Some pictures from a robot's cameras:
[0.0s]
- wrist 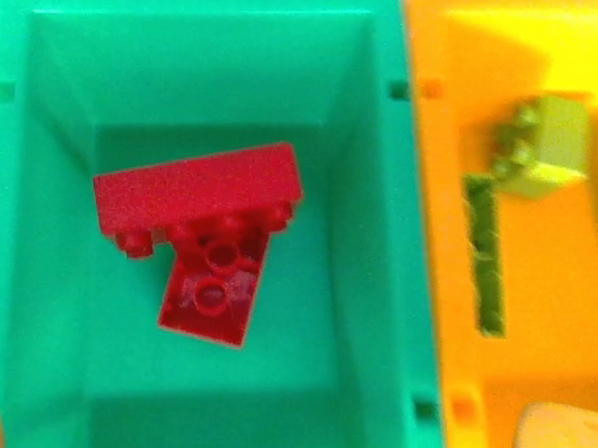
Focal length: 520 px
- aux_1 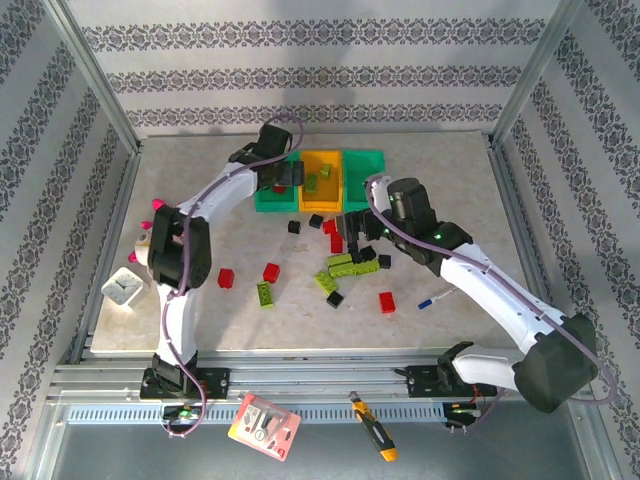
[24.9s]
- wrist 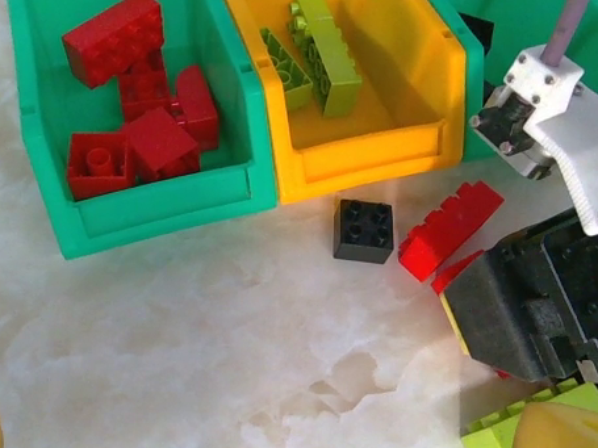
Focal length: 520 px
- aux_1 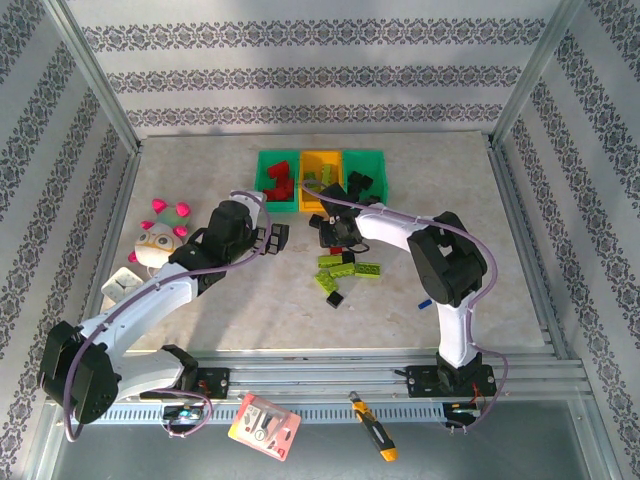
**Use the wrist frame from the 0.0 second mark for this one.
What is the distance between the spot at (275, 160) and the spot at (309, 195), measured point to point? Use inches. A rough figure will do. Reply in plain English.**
The actual distance between the spot at (275, 160) and the spot at (309, 195) is close to 2 inches.

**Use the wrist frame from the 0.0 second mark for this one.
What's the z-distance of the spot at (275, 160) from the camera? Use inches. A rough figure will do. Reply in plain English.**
From the lens, the spot at (275, 160) is about 7 inches away.

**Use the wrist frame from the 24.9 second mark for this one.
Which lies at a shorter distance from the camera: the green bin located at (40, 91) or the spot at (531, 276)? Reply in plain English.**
Between the green bin located at (40, 91) and the spot at (531, 276), the one closer to the camera is the spot at (531, 276).

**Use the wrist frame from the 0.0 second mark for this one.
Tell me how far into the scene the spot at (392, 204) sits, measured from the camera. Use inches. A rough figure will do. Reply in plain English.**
As far as I can tell, the spot at (392, 204) is 6 inches from the camera.

